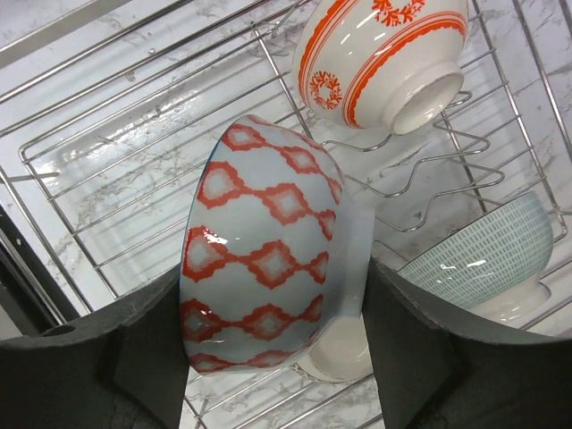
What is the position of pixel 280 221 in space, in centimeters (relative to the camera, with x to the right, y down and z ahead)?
(-0.1, 0.2, 11.2)

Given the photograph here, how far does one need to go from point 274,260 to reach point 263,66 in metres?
0.222

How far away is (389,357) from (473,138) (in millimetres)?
279

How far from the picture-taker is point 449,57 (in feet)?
0.606

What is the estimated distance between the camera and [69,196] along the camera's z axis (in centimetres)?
27.9

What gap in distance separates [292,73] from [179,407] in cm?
18.3

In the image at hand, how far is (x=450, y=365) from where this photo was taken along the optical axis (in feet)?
0.215

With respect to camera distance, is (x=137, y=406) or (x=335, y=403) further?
(x=335, y=403)

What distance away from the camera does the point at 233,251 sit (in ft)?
0.355

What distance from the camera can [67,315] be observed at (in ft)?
0.954

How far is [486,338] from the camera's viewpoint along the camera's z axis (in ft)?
0.214

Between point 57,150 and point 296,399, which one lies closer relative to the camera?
point 57,150

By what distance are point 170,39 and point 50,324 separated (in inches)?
9.98

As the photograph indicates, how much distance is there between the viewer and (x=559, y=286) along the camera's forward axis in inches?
13.84

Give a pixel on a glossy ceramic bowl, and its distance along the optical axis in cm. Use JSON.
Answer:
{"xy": [268, 286], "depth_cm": 11.1}

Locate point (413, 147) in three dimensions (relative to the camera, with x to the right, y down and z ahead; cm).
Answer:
(11.5, -6.1, 31.1)

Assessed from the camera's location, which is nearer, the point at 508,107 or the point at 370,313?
the point at 370,313

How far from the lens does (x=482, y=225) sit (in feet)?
0.648
